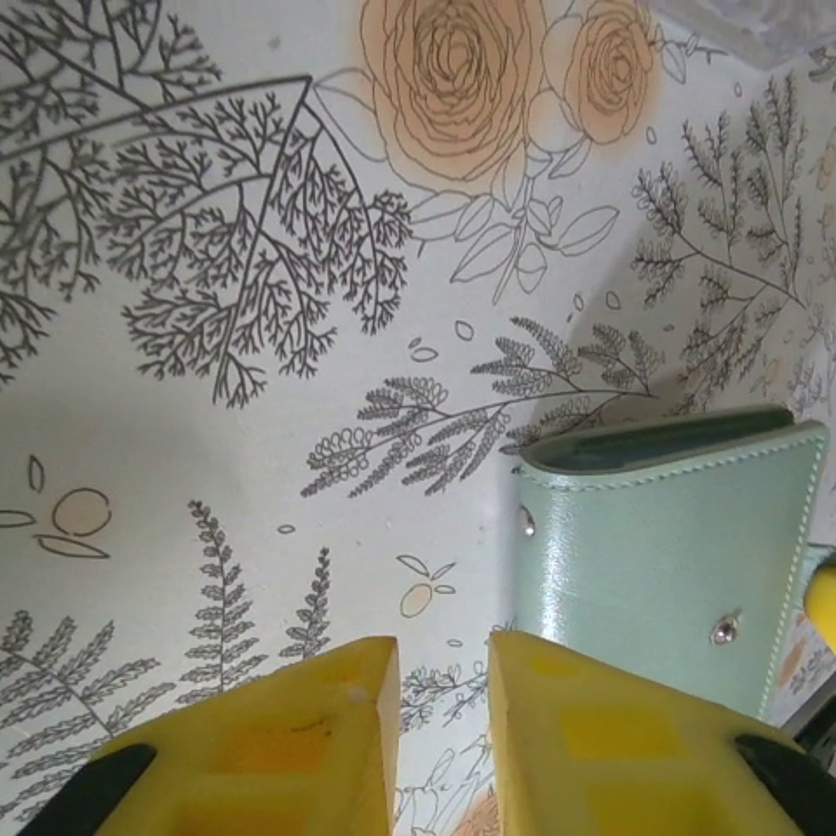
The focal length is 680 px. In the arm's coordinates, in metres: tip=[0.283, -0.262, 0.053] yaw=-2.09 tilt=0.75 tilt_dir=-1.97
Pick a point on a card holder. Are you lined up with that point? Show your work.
Card holder: pixel (660, 556)
Going straight down, the gripper lands at: (299, 558)
Gap right in the picture ≈ 0.074 m
Gap up in the picture ≈ -0.019 m
Picture right, in the arm's axes = (cos(yaw), sin(yaw)) = (cos(-2.09), sin(-2.09)) = (-0.496, -0.868)
Picture up, in the arm's axes = (-sin(yaw), cos(yaw)) = (0.868, -0.496)
Move = gap right * picture right + gap up * picture up = 0.074 * (-0.496, -0.868) + (-0.019) * (0.868, -0.496) = (-0.053, -0.055) m
Goal = tip + move = (0.283, -0.262) + (-0.053, -0.055) = (0.230, -0.317) m
Length of the move = sqrt((-0.053)^2 + (-0.055)^2) = 0.076 m
Lined up (within 0.02 m)? 0.076 >= 0.02, so no
